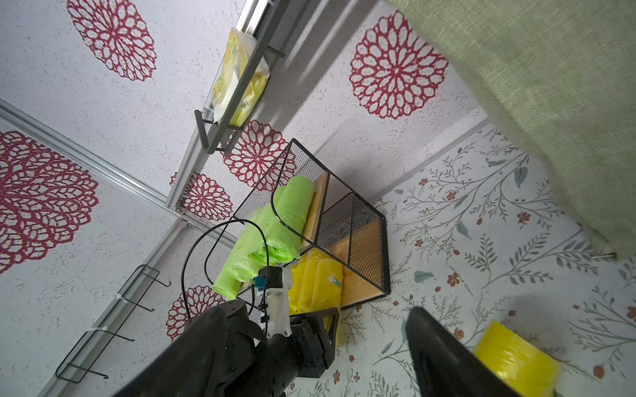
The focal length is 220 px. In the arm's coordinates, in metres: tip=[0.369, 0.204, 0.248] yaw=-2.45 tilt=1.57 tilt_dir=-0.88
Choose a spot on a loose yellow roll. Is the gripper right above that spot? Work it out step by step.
Loose yellow roll: at (516, 357)
Going straight down, the gripper lands: below the picture
Offset right in the picture ≈ 0.015 m
Offset up in the picture ≈ 0.045 m
Picture right, in the arm's axes = (cos(yaw), sin(yaw)) = (cos(-2.45), sin(-2.45)) = (-0.770, -0.638)
Picture up, in the arm's axes = (-sin(yaw), cos(yaw)) = (0.638, -0.770)
Move = offset right × picture right + offset up × picture up = 0.015 × (-0.770, -0.638) + 0.045 × (0.638, -0.770) = (0.017, -0.044) m
Goal = tip + move = (0.369, 0.204) + (0.017, -0.044) = (0.386, 0.160) m
Length of the move = √(0.017² + (-0.044)²) = 0.047 m
Lined up (within 0.02 m)? 0.047 ≥ 0.02, so no
